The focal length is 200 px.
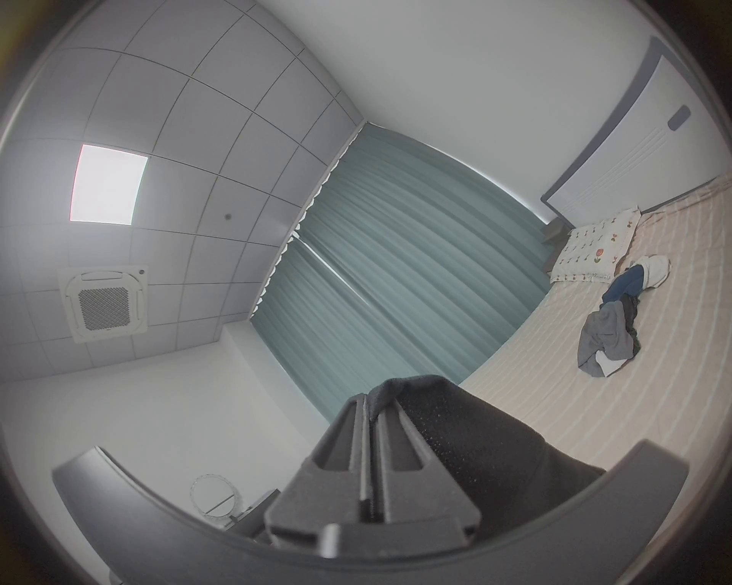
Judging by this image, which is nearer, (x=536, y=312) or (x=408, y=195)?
(x=536, y=312)

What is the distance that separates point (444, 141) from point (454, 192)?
0.480 meters

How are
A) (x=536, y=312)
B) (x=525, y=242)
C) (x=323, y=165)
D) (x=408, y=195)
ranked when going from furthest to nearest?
1. (x=323, y=165)
2. (x=408, y=195)
3. (x=525, y=242)
4. (x=536, y=312)

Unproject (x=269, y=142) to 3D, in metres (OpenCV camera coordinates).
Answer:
(-0.874, -1.372, 1.418)

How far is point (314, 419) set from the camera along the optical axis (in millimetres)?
2305

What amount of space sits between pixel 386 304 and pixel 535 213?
1661mm

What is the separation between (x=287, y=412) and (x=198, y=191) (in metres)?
2.595

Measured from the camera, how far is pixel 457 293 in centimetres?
168.6

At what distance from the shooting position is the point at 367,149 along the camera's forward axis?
197.1cm

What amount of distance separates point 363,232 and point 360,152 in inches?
39.01

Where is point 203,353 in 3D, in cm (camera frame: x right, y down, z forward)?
(-236.2, 88.0, 230.5)

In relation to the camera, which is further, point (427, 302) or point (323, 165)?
point (323, 165)

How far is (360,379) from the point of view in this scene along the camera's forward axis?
2.154 meters

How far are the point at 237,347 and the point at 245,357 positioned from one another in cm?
19.0

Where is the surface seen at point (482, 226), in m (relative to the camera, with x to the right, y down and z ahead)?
(1.050, -0.592, 1.565)

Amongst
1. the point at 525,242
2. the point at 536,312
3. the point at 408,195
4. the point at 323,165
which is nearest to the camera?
the point at 536,312

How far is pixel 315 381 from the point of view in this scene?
7.983 ft

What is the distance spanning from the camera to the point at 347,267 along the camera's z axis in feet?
7.044

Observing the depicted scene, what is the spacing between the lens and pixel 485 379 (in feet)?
3.679

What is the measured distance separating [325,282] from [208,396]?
2.146 metres

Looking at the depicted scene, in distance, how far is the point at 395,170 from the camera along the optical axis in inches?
73.19

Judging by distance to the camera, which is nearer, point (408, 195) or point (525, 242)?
point (525, 242)

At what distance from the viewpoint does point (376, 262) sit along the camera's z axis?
2.002 meters
